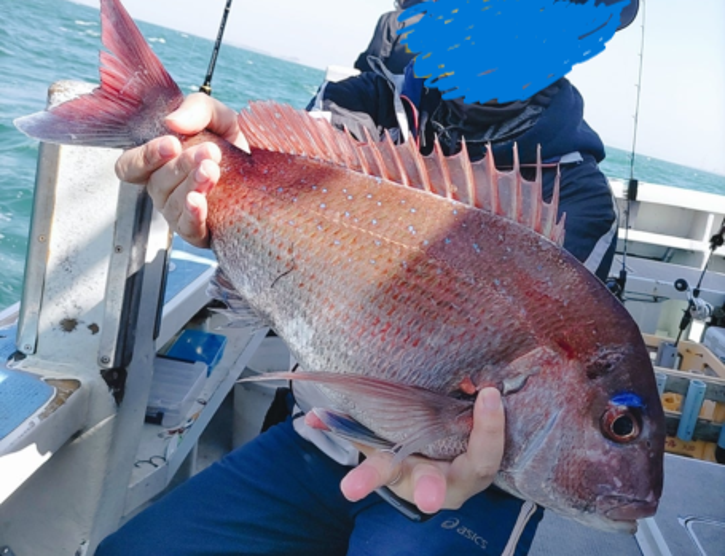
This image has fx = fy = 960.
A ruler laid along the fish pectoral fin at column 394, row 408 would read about 18.2 cm.
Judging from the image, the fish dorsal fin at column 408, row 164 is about 29.2 cm long.
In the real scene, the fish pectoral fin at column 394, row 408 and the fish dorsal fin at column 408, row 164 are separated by 21.5 cm, point to point.
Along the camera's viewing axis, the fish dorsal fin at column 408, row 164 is 83.2 cm out.
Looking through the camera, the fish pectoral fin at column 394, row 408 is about 75.6 cm away.
